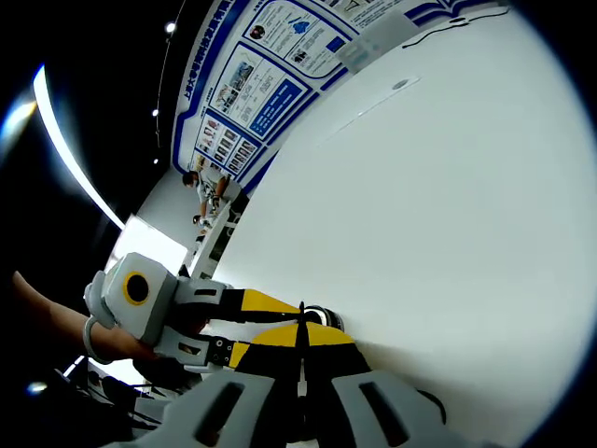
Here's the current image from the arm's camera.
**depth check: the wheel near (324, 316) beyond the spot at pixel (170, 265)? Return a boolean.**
false

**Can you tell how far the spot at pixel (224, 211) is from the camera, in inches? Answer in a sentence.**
The z-distance from the camera to the spot at pixel (224, 211) is 82 inches.

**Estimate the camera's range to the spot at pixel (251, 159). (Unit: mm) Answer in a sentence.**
The spot at pixel (251, 159) is at a depth of 3069 millimeters.

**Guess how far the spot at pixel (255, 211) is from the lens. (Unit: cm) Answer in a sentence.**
The camera sees the spot at pixel (255, 211) at a depth of 60 centimeters.

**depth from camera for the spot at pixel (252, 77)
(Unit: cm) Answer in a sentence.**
In this image, the depth of the spot at pixel (252, 77) is roughly 177 centimeters.

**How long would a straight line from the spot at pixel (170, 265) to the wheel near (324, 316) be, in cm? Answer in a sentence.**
Measured point to point, the spot at pixel (170, 265) and the wheel near (324, 316) are 470 centimeters apart.

